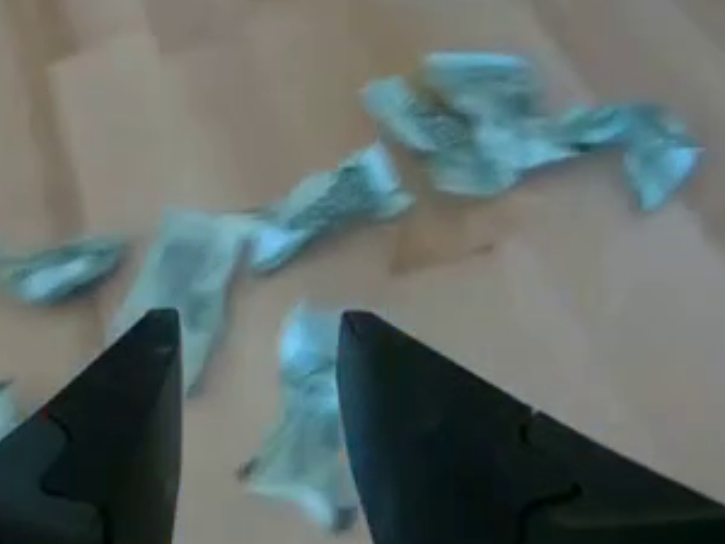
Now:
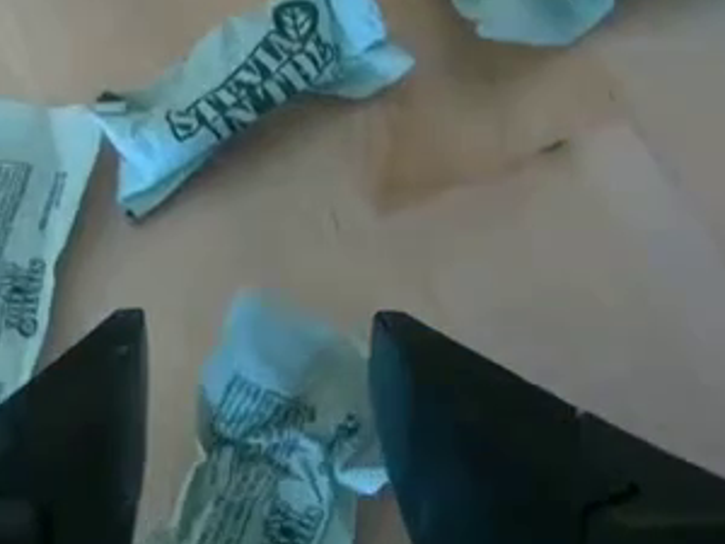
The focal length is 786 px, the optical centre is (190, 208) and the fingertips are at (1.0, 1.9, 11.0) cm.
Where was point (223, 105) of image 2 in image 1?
[312, 217]
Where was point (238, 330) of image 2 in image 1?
[295, 323]
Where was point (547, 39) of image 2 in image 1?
[481, 192]
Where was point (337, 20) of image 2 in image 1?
[373, 177]
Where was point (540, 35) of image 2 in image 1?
[478, 190]
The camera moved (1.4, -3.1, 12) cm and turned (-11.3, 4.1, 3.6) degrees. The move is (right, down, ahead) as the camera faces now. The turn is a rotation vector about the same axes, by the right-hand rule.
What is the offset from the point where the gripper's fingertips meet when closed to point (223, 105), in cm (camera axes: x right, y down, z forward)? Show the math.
In image 1: (312, 217)
Lens distortion: too large to triangulate
Estimated depth ~ 12.7 cm
Right of the camera = (x - centre x) * depth / focal length = (223 - 190) * 12.7 / 786 = 0.5 cm
Down from the camera = (y - centre y) * depth / focal length = (105 - 208) * 12.7 / 786 = -1.7 cm
Offset = (right, down, depth) - fingertips = (0.5, -1.7, 12.7) - (1.0, 1.9, 11.0) = (-0.5, -3.6, 1.7) cm
Between the fingers? no
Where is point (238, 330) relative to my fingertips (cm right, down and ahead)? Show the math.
In image 1: (295, 323)
Lens distortion: small
With the camera's turn undone = (295, 323) rotated by (11.3, -4.1, -3.6) degrees = (239, 162)
Disparity in y = 162 - 330 = -168 px
Pixels from centre = 162 - 208 = -46 px
Depth = (focal length * move down - pixels from centre * move ahead) / disparity = (786 * (-3.1) - (-46) * 12) / (-168) = (-2436.6 - (-552)) / (-168) = -1884.6 / (-168) = 11.2 cm
Right of the camera = (x - centre x) * depth / focal length = (238 - 190) * 11.2 / 786 = 0.7 cm
Down from the camera = (y - centre y) * depth / focal length = (330 - 208) * 11.2 / 786 = 1.7 cm
Offset = (right, down, depth) - fingertips = (0.7, 1.7, 11.2) - (1.0, 1.9, 11.0) = (-0.3, -0.2, 0.2) cm
Between the fingers? yes
